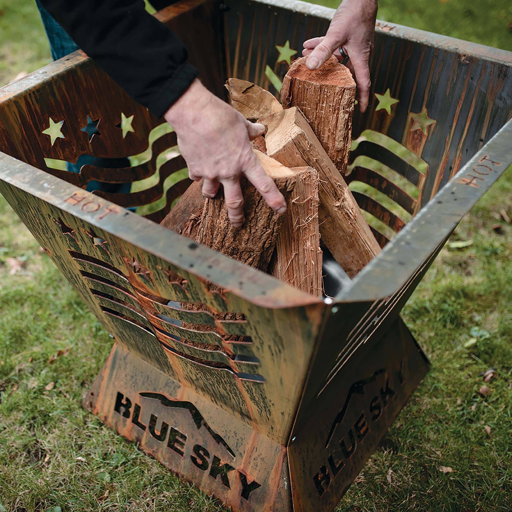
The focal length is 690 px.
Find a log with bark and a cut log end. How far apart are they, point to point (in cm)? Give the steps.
Log with bark: at (331, 190), depth ≈ 106.8 cm
Cut log end: at (323, 73), depth ≈ 106.1 cm
Gap across the image ≈ 18.0 cm
Depth gap = 106.8 - 106.1 = 0.7 cm
Total distance = sqrt(gap across the image^2 + depth gap^2) = sqrt(18.0^2 + 0.7^2) = 18.0 cm
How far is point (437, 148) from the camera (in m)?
1.147
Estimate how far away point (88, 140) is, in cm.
116.1
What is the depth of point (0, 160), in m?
0.898
